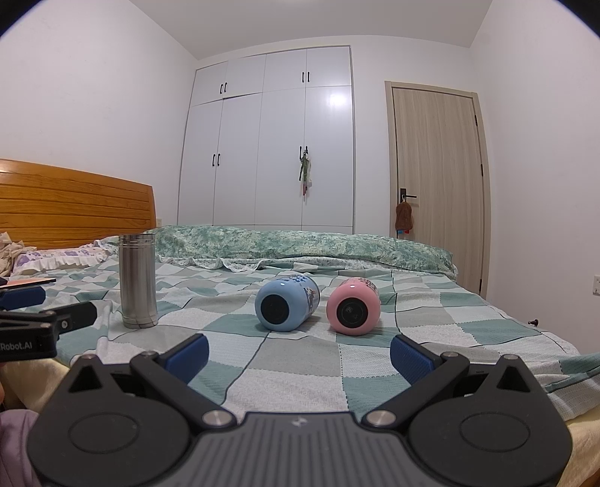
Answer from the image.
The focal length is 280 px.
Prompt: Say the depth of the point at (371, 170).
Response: 2.19 m

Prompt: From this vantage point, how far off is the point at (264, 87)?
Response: 2.30 m

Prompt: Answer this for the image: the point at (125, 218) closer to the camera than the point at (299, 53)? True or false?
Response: True

